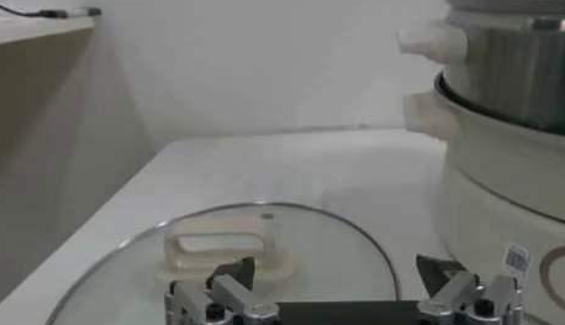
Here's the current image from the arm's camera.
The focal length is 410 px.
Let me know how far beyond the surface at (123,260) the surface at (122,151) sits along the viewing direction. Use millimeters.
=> 367 mm
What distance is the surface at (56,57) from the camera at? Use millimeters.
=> 719 mm
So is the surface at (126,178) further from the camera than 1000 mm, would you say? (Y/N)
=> N
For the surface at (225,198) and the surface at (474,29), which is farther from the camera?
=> the surface at (225,198)
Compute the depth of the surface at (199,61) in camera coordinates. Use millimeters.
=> 690 mm
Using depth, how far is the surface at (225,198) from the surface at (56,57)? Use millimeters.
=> 432 mm
